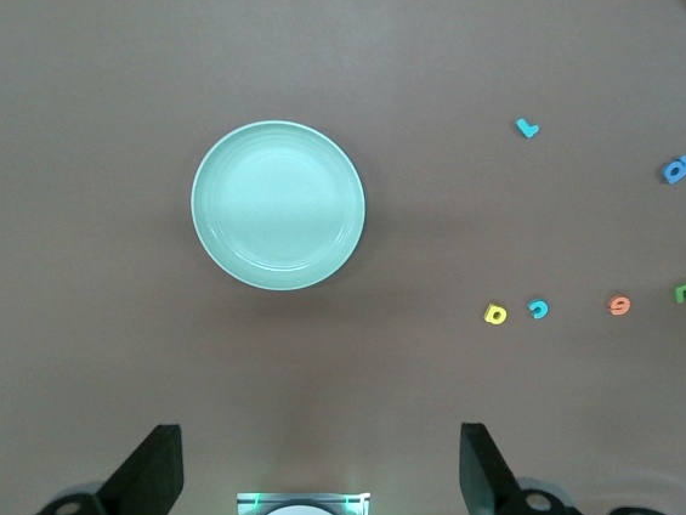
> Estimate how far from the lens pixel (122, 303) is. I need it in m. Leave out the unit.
0.596
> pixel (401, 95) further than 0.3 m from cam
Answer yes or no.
Yes
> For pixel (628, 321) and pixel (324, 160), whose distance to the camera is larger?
pixel (628, 321)
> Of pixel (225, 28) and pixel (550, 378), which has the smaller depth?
pixel (225, 28)
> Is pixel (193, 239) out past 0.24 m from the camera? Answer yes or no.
Yes
